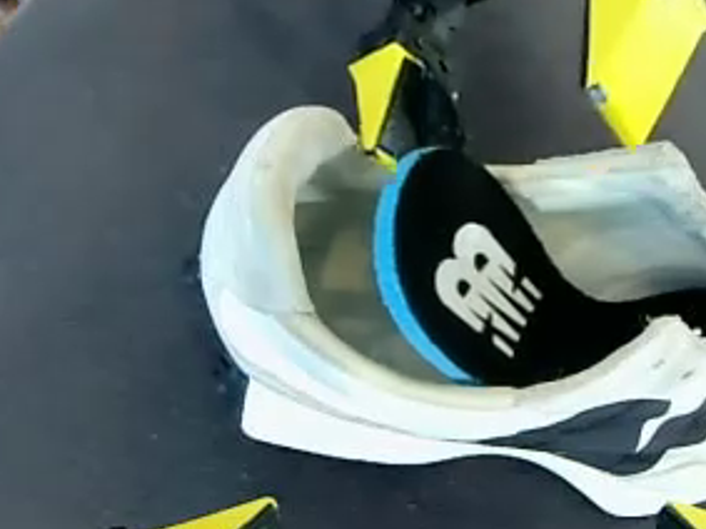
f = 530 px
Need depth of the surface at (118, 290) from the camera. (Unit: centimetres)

22.1 centimetres or so.

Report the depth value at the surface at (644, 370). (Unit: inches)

It's roughly 4.3 inches from the lens.

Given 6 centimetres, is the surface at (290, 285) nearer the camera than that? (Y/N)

N

